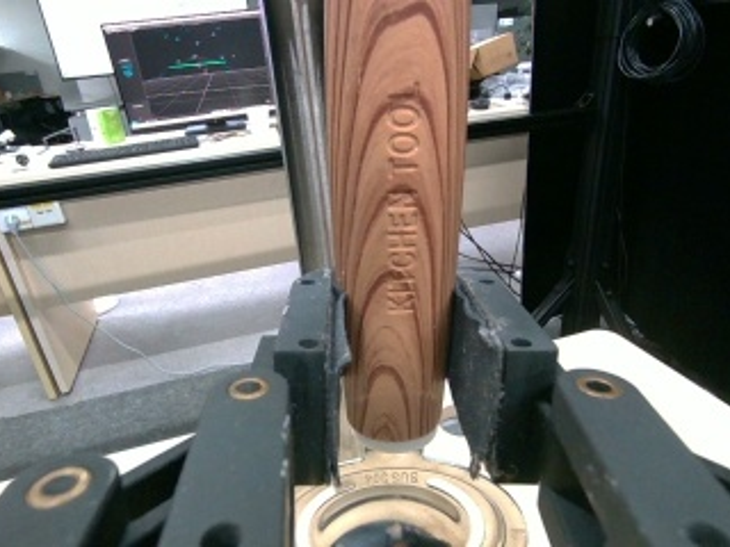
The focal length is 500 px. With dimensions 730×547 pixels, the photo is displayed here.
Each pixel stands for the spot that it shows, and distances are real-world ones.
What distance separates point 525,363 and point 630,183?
5.021 feet

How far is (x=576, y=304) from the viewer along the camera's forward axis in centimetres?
156.1

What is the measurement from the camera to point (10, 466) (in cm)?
130.6

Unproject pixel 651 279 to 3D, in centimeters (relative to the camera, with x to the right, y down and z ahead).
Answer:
(79.8, 1.6, 139.2)

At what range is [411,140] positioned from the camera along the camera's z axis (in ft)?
0.287

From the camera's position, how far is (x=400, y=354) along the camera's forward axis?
99mm

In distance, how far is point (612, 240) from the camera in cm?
147.4

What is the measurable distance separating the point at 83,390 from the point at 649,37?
1.898m

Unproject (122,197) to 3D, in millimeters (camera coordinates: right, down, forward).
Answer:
(-704, -222, 1414)

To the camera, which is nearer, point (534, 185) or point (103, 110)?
point (534, 185)

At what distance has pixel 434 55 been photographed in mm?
84

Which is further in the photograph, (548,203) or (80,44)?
(80,44)

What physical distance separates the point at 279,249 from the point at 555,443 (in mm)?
1590

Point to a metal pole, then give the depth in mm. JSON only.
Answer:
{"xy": [297, 137], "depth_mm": 143}

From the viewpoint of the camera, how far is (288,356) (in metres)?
0.079

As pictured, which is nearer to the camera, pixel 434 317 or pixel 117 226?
pixel 434 317

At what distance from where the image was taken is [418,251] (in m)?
0.092

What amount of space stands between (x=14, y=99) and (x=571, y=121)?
4.303m
